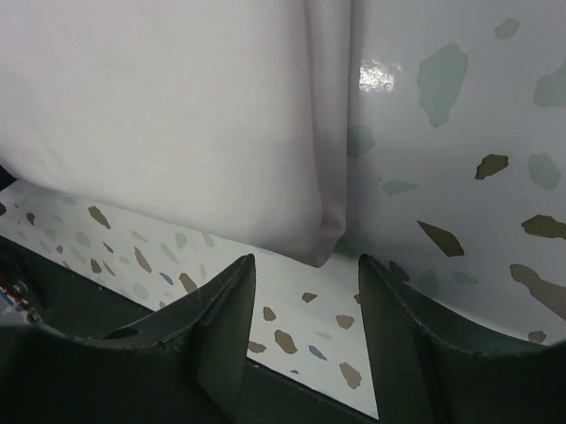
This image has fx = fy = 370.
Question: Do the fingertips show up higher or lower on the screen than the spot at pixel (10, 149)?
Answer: lower

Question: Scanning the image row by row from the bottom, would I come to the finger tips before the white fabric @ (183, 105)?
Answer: yes

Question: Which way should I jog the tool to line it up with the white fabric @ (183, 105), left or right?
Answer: left

